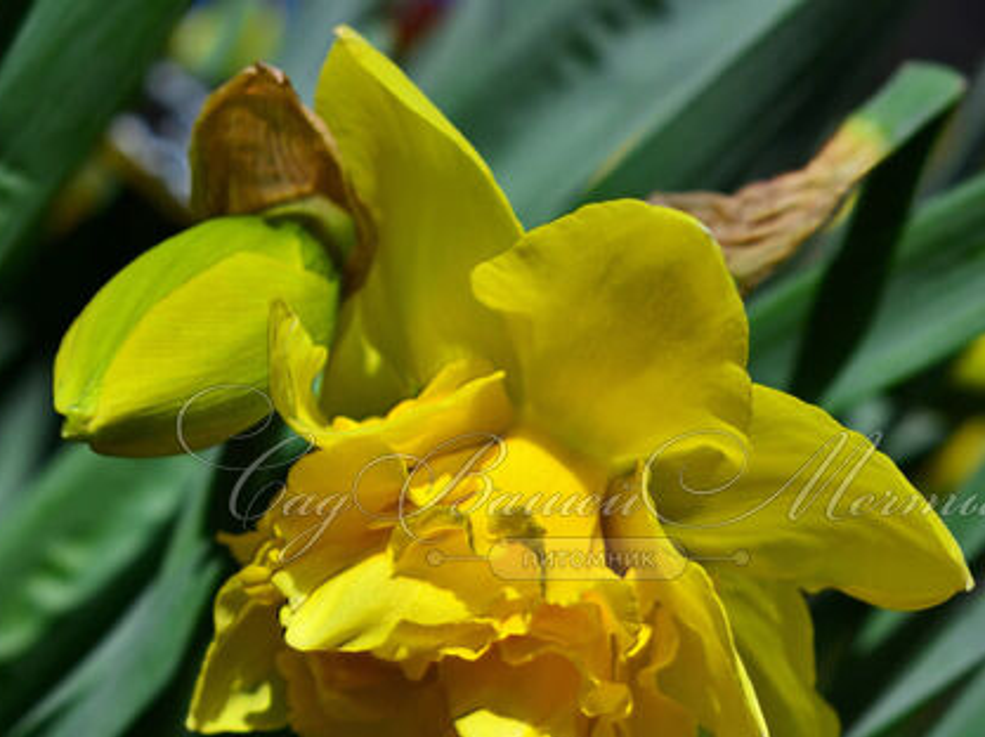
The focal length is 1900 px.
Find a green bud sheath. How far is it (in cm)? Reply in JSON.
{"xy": [190, 336], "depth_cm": 18.5}
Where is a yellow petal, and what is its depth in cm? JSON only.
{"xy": [412, 223], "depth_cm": 20.1}
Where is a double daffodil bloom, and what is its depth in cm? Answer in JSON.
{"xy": [544, 520], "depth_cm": 19.4}
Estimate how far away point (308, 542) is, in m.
0.191
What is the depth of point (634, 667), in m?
0.193
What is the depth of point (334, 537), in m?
0.193
